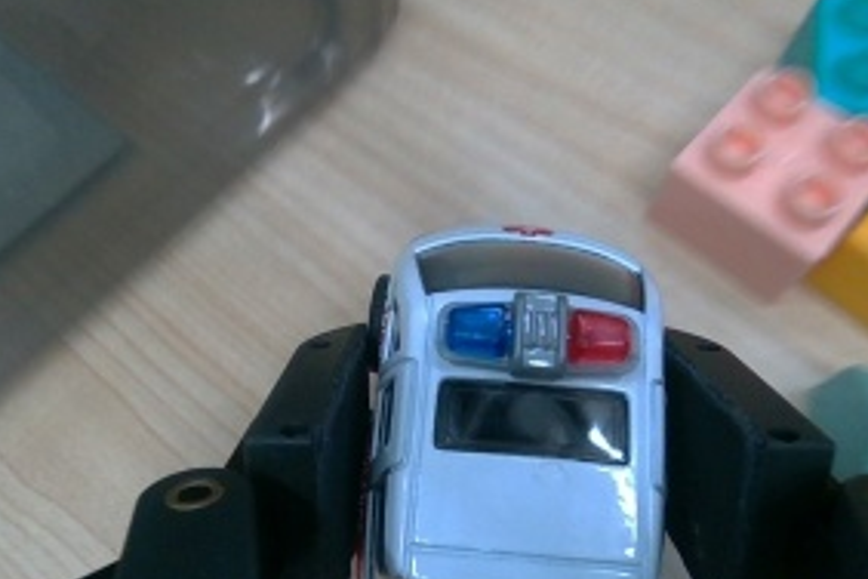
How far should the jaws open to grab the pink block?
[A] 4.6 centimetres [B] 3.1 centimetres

B

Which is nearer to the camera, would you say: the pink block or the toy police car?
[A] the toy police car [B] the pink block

A

